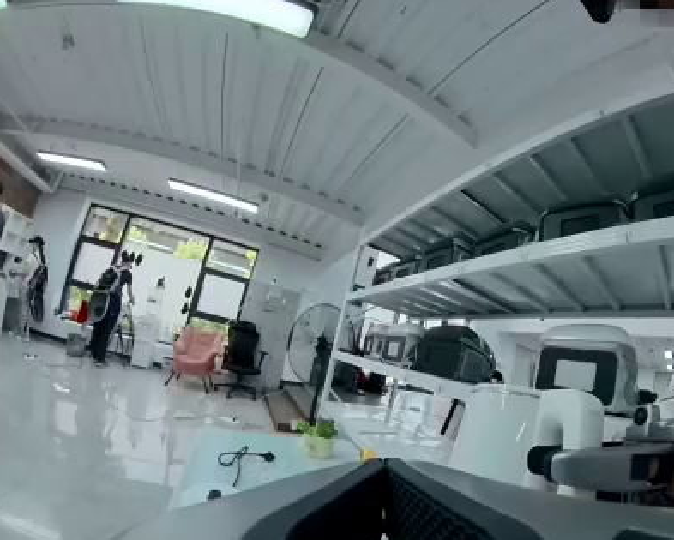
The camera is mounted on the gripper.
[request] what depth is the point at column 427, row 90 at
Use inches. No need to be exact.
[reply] 68
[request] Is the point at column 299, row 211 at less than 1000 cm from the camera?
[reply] yes
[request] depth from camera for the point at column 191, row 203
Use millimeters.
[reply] 4627
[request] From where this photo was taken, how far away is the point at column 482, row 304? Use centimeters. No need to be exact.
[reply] 122
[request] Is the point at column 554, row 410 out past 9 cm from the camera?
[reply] yes
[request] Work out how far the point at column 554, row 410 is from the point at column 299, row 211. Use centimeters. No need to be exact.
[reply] 423
